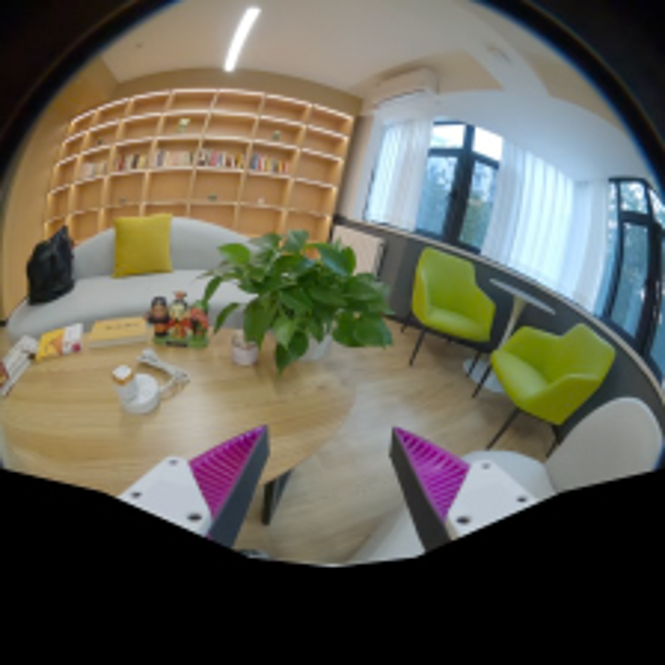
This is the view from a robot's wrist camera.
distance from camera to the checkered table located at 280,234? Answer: I can't see the checkered table here.
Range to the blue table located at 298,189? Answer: I'd need a view that shows the blue table, and this one doesn't.
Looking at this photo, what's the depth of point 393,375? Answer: 1.7 meters
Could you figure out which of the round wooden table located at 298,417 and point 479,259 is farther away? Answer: point 479,259
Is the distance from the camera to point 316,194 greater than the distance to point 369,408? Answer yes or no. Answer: yes
